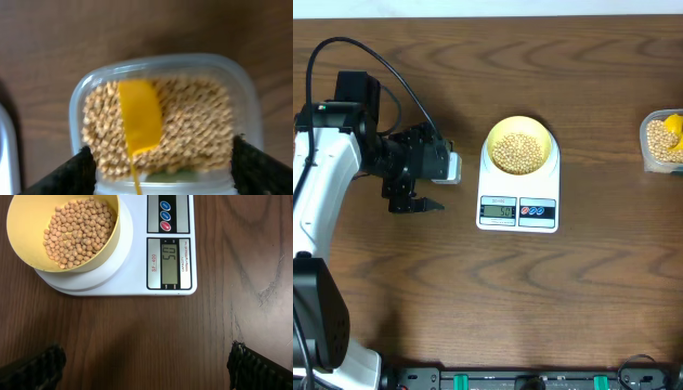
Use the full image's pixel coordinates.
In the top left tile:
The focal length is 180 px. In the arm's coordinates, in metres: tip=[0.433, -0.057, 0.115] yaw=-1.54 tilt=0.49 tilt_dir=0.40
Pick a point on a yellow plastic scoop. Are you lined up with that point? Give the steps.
Yellow plastic scoop: at (141, 117)
Going straight down, the gripper lands at: (172, 135)
Offset right in the picture ≈ -0.023 m
Offset up in the picture ≈ 0.019 m
Picture right, in the arm's axes = (cos(yaw), sin(yaw)) = (cos(-1.54), sin(-1.54)) = (0.031, -1.000)
Picture up, in the arm's axes = (-sin(yaw), cos(yaw)) = (1.000, 0.031)
Move = offset right × picture right + offset up × picture up = -0.023 × (0.031, -1.000) + 0.019 × (1.000, 0.031) = (0.018, 0.024) m
Target = tip + move = (0.433, -0.057) + (0.018, 0.024) = (0.451, -0.033) m
Length of the move = √(0.018² + 0.024²) = 0.030 m
Lined up (within 0.02 m)? 0.030 ≥ 0.02, so no
